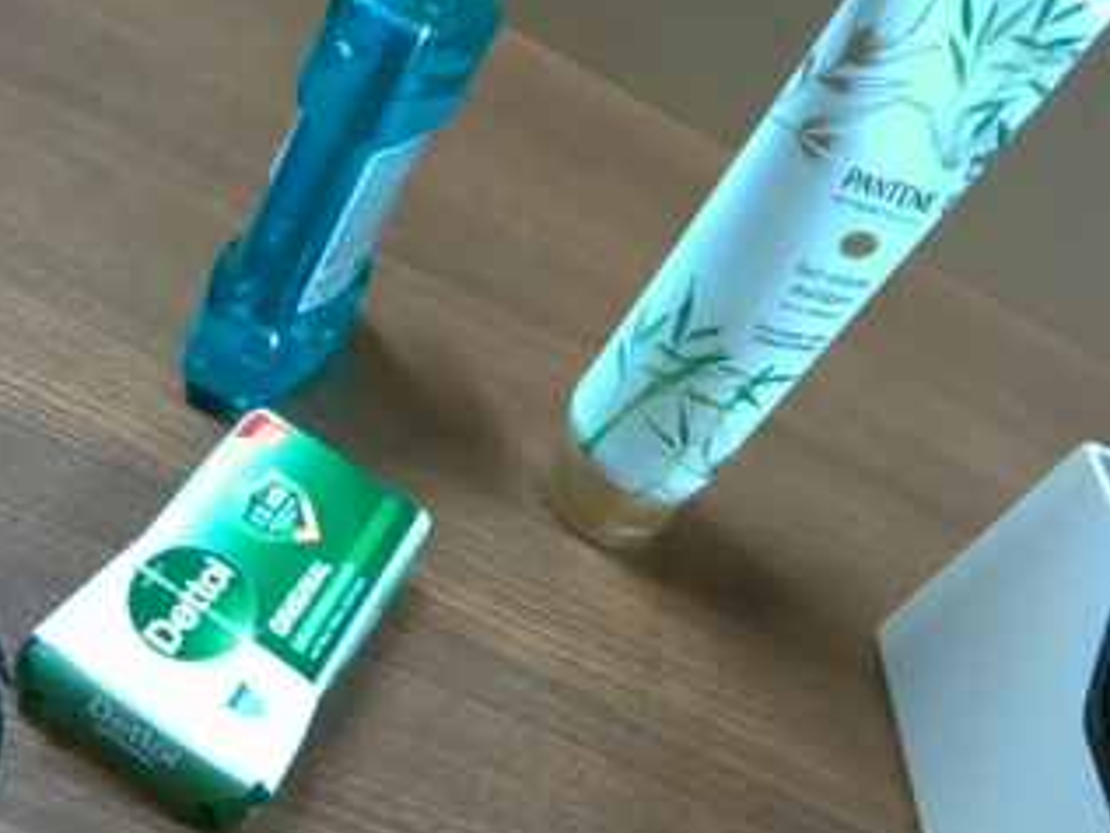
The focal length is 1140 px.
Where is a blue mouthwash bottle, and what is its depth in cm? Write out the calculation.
Location: (414, 15)
Edge pixels: (303, 81), (425, 142)
Size in the image = sqrt((425 - 303)**2 + (142 - 81)**2) = 136 px
True size ~ 3.3 cm
Distance from the camera = focal length * true size / size in the image = 1140 * 3.3 / 136 = 27.7 cm
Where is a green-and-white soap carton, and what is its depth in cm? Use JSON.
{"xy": [187, 656], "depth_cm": 23.1}
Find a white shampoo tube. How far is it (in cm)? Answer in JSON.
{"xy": [982, 5], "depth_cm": 26.5}
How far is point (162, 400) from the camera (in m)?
0.312
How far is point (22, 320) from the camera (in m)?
0.310
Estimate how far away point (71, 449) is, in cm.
28.6
